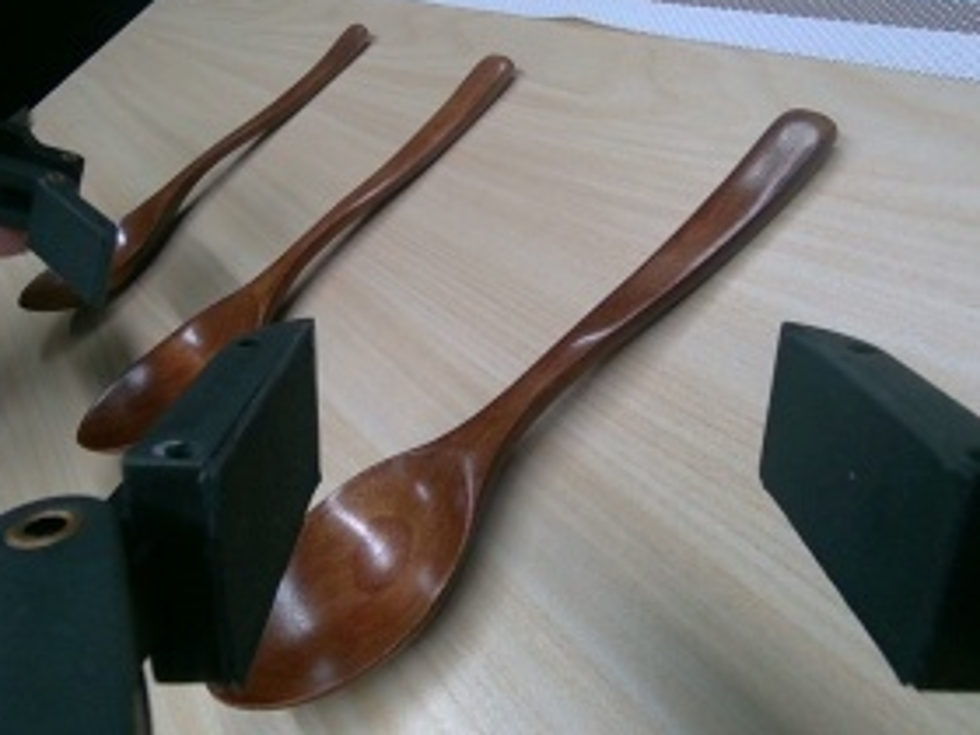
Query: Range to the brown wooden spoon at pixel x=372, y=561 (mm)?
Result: ~160 mm
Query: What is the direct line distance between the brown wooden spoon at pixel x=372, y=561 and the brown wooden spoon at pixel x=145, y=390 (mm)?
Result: ~110 mm
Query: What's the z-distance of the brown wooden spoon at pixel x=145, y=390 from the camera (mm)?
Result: ~231 mm
